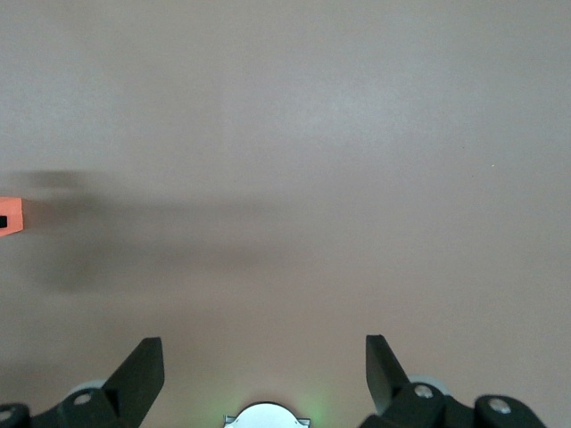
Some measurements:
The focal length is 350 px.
Could you estimate how far pixel [50, 126] is from the camera?
a) 64 cm
b) 140 cm
=> a) 64 cm
How far is pixel [112, 223] from me, looking through this camera?
a) 67 cm
b) 34 cm
c) 17 cm
=> a) 67 cm
What's the distance to pixel [292, 325] from the camera position?
a) 137 cm
b) 71 cm
c) 37 cm
d) 266 cm
=> b) 71 cm
